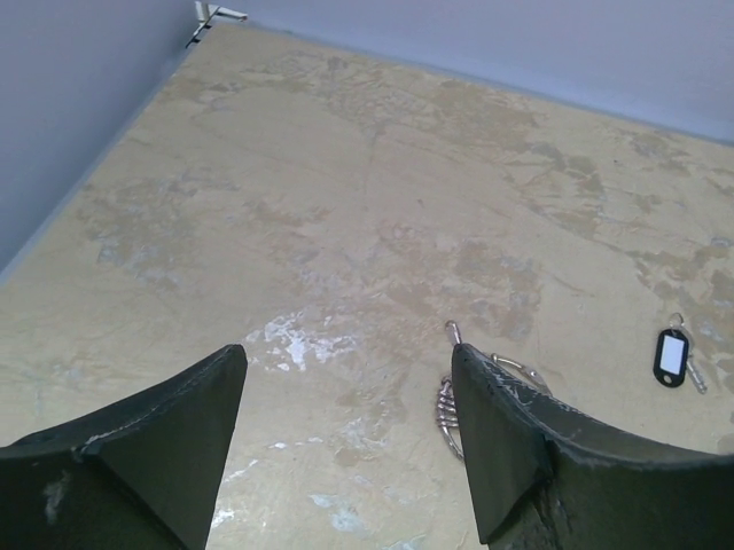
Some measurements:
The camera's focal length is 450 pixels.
[request] depth check: the surface at (539, 165) beyond the surface at (656, 455)?
[reply] yes
[request] Guess how far the surface at (240, 156) is from the lens. [centimetres]
[reply] 40.9cm
[request] How far does the camera sit from the surface at (701, 292) in centimetres?
[reply] 37.5cm
[request] Could you estimate how far the surface at (204, 509) is from the camera in centimetres?
[reply] 10.8cm
[request] Tell me how far it is between the surface at (701, 292) and the surface at (539, 165). [centimetres]
[reply] 17.9cm
[request] From the surface at (204, 509), how far is the surface at (656, 455) in centimetres?
[reply] 9.9cm
